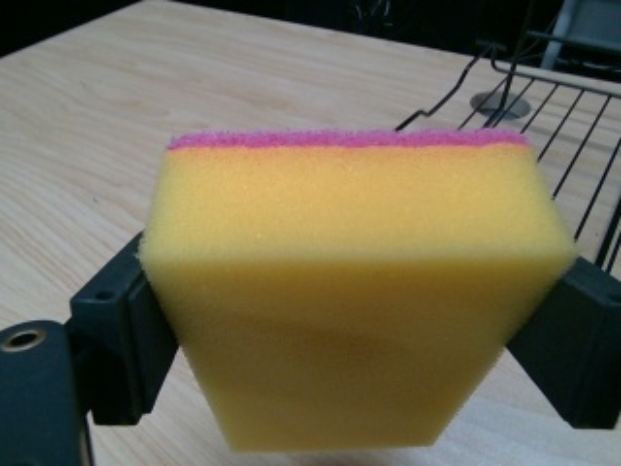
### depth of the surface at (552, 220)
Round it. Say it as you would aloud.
six centimetres

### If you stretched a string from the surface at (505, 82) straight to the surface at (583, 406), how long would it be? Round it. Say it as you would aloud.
thirty-nine centimetres

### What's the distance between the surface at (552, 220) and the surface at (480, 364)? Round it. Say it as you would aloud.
four centimetres

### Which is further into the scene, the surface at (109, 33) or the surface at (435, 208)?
the surface at (109, 33)

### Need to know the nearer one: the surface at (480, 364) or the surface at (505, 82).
the surface at (480, 364)

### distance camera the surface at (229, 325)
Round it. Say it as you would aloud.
seven centimetres

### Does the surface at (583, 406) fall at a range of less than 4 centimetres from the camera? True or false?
false

